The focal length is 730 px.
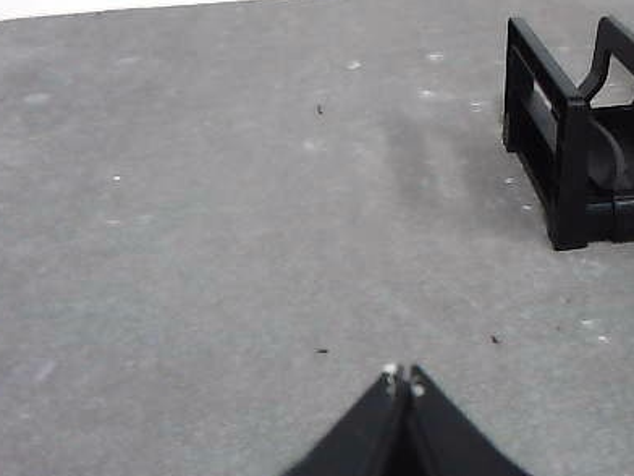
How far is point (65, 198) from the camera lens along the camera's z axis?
44.1 cm

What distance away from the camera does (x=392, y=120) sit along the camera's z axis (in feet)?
1.59

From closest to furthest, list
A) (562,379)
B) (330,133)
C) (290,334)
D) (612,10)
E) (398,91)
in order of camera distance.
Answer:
(562,379) < (290,334) < (330,133) < (398,91) < (612,10)

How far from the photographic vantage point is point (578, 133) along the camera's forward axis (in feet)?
1.04

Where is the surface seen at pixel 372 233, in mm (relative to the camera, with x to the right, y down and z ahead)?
(29, -2, 377)

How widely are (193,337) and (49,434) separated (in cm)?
6.6

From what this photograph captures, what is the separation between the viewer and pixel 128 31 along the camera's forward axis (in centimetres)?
69.4

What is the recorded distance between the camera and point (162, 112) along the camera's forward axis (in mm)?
531

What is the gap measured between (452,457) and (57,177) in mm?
414

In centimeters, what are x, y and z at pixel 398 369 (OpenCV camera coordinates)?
(1.5, 2.4, 13.4)

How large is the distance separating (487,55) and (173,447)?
0.41m

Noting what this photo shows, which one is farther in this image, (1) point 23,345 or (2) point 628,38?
(2) point 628,38

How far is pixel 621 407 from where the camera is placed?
26.3cm

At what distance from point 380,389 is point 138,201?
0.33 metres

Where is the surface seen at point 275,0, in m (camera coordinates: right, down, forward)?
(-0.040, -0.233, 0.735)

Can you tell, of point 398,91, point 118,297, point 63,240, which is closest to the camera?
point 118,297

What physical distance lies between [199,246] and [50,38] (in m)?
0.40

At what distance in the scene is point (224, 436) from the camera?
10.90 inches

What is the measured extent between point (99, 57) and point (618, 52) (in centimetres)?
43.1

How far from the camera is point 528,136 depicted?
40.2 cm

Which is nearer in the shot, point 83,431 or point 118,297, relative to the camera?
point 83,431

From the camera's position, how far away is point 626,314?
0.30 metres

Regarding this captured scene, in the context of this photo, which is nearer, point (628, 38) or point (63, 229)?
point (628, 38)
